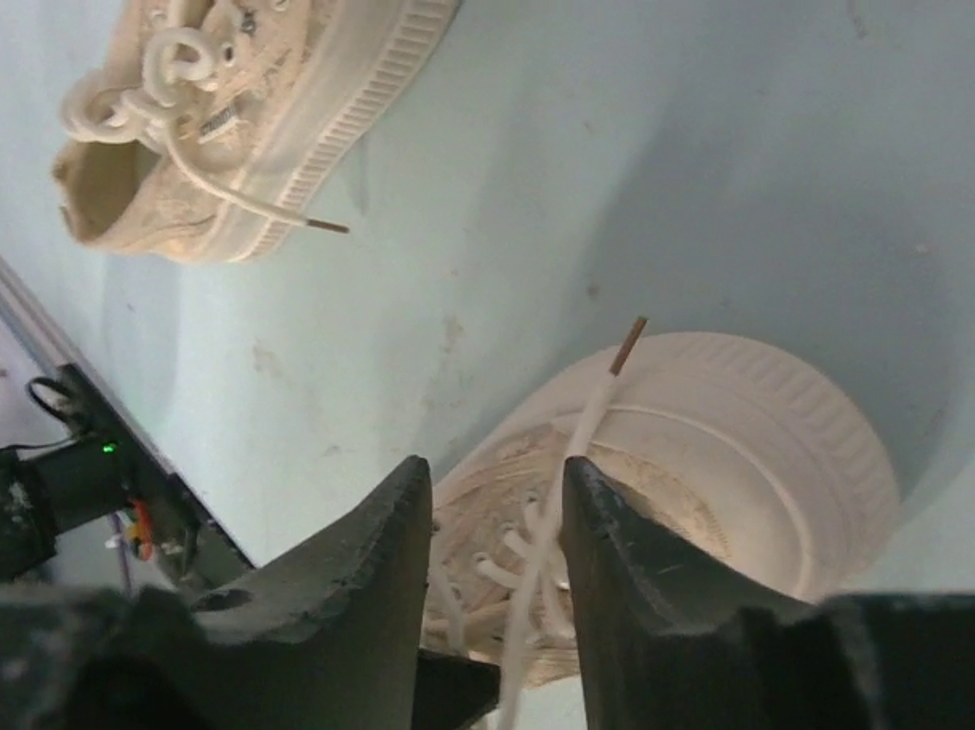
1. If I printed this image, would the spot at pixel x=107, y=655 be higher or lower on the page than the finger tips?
lower
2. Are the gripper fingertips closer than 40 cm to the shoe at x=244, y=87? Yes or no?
yes
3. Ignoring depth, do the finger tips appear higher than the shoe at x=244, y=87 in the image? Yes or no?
no
